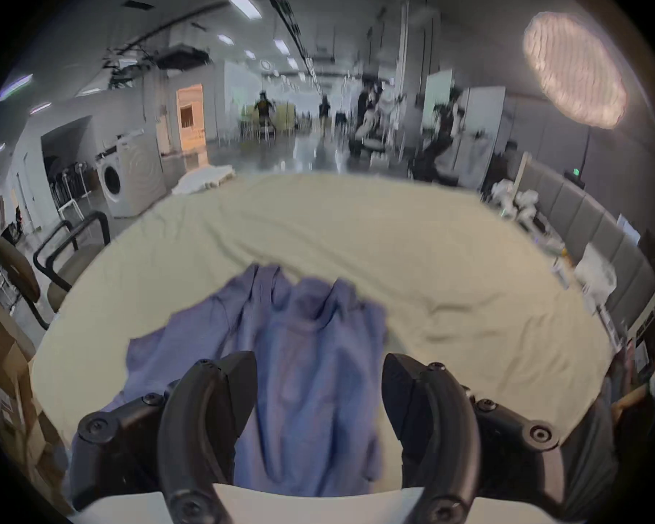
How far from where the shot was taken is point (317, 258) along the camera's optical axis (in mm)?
400

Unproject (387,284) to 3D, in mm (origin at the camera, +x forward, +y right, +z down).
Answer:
(355, 107, 40)

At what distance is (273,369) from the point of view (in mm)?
214

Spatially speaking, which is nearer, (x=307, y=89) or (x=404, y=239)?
(x=404, y=239)

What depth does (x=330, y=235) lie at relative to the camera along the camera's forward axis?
0.468 m

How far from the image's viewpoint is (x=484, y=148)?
80.58 inches

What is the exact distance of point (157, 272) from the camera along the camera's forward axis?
0.340m

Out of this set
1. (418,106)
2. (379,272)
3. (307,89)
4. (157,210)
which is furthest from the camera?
(307,89)

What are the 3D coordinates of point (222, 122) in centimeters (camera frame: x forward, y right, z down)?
(494.0, -322.9, -441.6)

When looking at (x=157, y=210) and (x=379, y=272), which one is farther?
(x=157, y=210)

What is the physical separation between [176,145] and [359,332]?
8.092 m

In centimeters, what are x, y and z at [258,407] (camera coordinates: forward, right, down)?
(18.4, -7.7, 16.3)

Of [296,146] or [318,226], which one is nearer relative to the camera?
[318,226]

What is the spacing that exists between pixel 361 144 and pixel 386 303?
12.635 ft

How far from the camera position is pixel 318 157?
3.520 metres

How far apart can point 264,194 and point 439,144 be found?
263.4 centimetres

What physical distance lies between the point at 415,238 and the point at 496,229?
471 millimetres

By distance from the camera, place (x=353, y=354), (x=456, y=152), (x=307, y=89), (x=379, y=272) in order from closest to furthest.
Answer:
(x=353, y=354), (x=379, y=272), (x=456, y=152), (x=307, y=89)

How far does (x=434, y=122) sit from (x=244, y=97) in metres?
5.676

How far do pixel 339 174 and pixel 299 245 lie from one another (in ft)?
1.979

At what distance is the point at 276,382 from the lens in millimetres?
205

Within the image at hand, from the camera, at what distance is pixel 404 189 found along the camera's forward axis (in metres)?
0.811

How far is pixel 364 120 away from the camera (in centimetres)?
335.3
